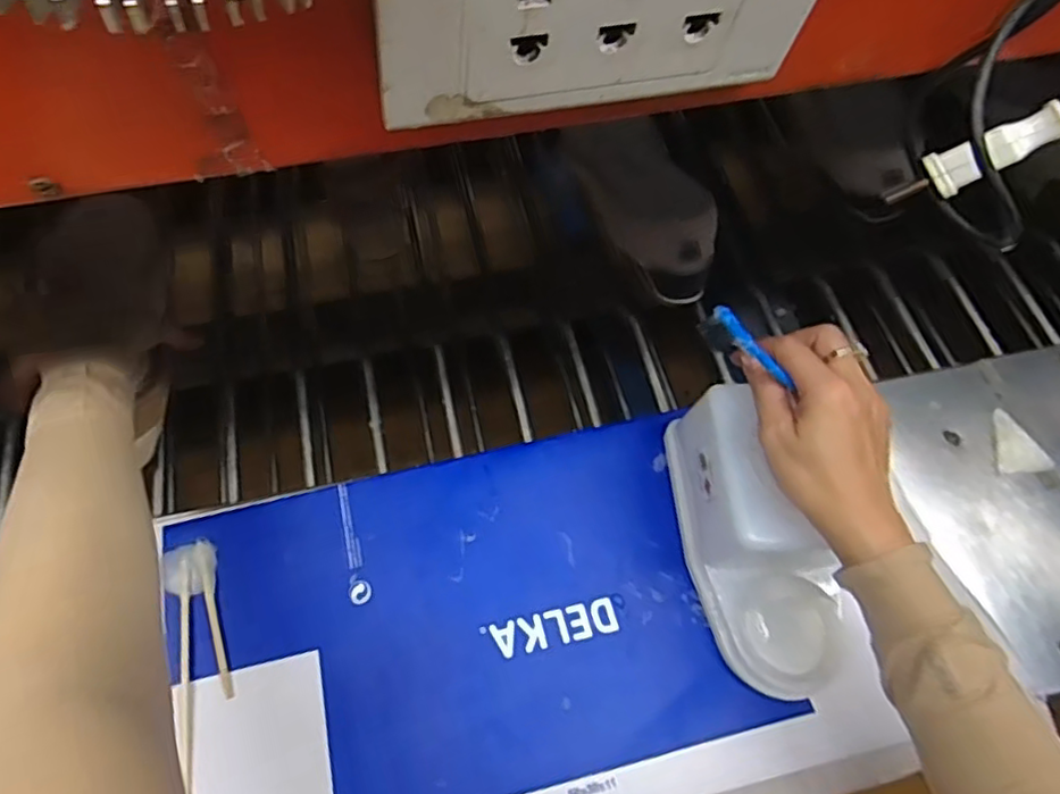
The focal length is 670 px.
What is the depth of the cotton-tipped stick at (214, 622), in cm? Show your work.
Opposite edges: (203, 539), (226, 698)
True span ≈ 11.4 cm
Span in pixels = sqrt((226 - 203)^2 + (698 - 539)^2) = 161 px
Depth = focal length * true span / span in pixels = 670 * 11.4 / 161 = 47.4 cm
